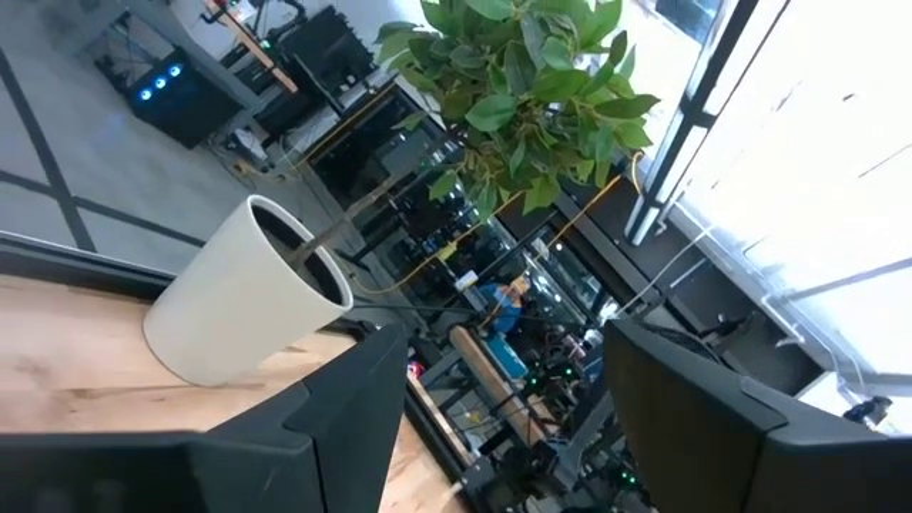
Q: What left-right shift would put the TCP in line with the white pot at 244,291?
A. left by 185 millimetres
B. right by 185 millimetres
A: A
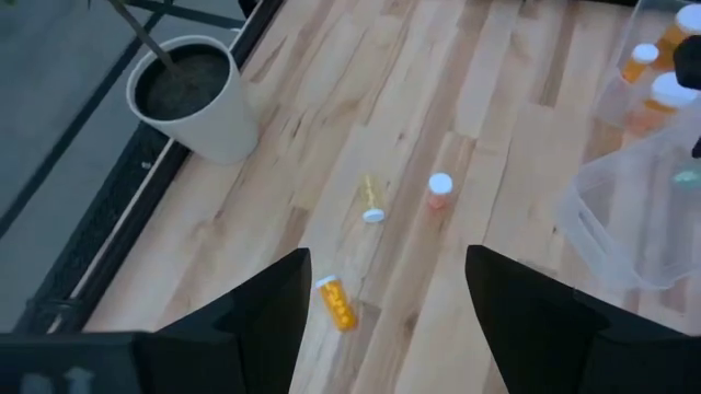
Q: What left-right shift would put the TCP in line with the amber bottle at 336,303?
A. left by 32 millimetres
B. right by 32 millimetres
A: A
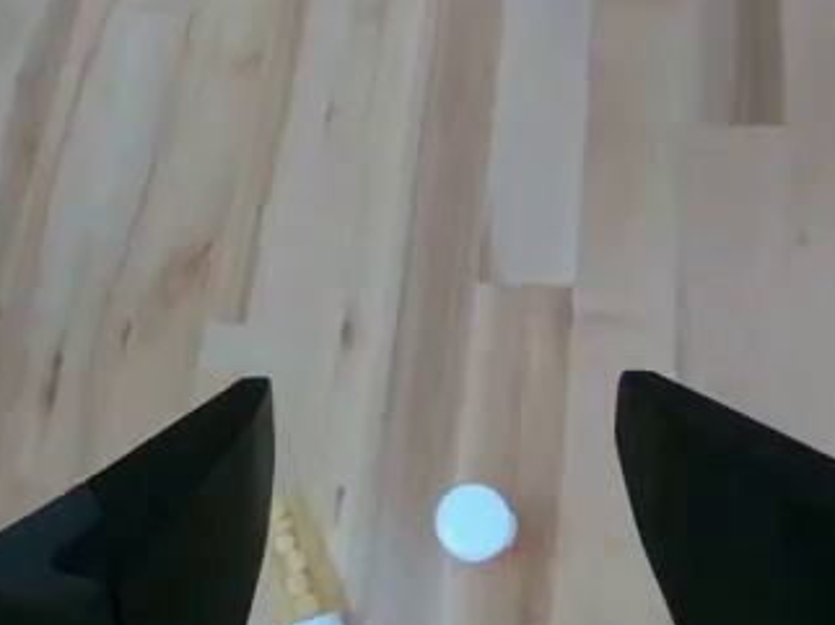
Q: What left-right shift would put the TCP in line with the yellowish medicine bottle at 299,564?
A. right by 39 millimetres
B. left by 39 millimetres
A: B
